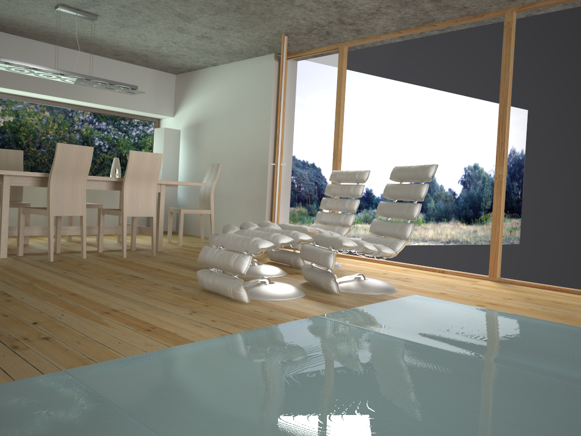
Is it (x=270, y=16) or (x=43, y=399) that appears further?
(x=270, y=16)

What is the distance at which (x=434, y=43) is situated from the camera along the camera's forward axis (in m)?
5.01

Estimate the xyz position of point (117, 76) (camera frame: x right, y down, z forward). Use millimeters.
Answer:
(-2461, -1801, 7163)

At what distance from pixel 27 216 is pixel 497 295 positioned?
4.65m

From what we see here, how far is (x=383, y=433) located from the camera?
1476 millimetres

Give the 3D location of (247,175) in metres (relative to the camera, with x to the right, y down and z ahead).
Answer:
(-0.57, -0.37, 6.65)

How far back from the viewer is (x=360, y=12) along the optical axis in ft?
15.7

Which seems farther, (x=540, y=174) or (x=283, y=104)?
(x=283, y=104)

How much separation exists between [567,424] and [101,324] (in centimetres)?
201

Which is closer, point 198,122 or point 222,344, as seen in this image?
point 222,344

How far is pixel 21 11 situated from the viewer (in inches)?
208

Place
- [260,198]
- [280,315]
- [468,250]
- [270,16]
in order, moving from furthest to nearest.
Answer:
[260,198]
[270,16]
[468,250]
[280,315]

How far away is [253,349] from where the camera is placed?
2.19m

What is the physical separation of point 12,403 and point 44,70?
13.7ft

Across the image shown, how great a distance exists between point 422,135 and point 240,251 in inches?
105

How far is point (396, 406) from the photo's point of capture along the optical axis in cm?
167

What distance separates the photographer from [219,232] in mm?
7017

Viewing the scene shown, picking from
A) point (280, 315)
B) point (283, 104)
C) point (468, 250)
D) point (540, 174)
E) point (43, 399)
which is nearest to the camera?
point (43, 399)

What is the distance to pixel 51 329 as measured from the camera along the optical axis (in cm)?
233

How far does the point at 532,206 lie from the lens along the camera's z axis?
434cm

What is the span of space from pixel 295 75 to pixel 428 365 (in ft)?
16.9

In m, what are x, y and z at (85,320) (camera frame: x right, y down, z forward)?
(-1.02, 0.59, 2.52)

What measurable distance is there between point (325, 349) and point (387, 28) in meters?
3.94
